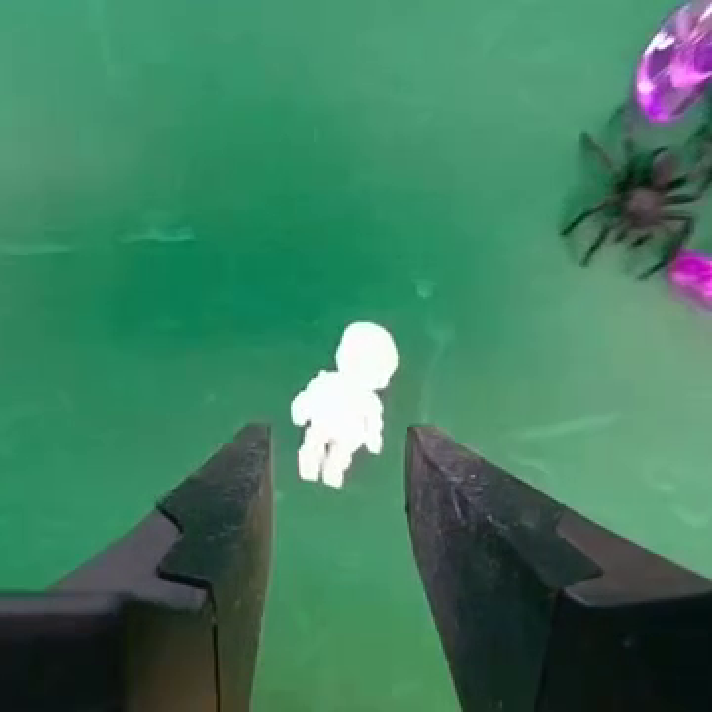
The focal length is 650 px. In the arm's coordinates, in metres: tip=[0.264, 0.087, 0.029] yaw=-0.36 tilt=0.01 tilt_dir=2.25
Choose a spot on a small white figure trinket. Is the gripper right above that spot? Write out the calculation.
Small white figure trinket: pixel (343, 420)
Going straight down, the gripper lands at: (339, 379)
Gap right in the image ≈ 0.002 m
Gap up in the image ≈ -0.010 m
Image right, in the arm's axes = (cos(yaw), sin(yaw)) = (cos(-0.36), sin(-0.36)) = (0.936, -0.352)
Image up, in the arm's axes = (-sin(yaw), cos(yaw)) = (0.352, 0.936)
Move = gap right × image right + gap up × image up = 0.002 × (0.936, -0.352) + (-0.010) × (0.352, 0.936) = (-0.002, -0.010) m
New position = tip + move = (0.264, 0.087) + (-0.002, -0.010) = (0.262, 0.077) m
Length of the move = √((-0.002)² + (-0.010)²) = 0.010 m
Lined up (within 0.02 m)? 0.010 < 0.02, so yes
